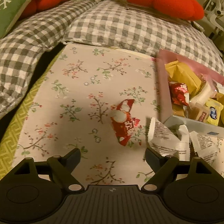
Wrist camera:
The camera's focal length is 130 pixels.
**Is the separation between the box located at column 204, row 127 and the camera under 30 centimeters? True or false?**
True.

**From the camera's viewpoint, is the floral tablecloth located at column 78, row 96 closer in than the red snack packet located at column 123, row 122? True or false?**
False.

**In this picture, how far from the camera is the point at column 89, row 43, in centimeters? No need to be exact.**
29 centimeters.

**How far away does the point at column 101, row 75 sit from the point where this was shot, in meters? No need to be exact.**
0.26 meters.

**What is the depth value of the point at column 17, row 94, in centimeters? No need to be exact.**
20 centimeters.

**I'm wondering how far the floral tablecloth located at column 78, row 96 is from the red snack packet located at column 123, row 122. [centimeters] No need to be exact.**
10 centimeters.

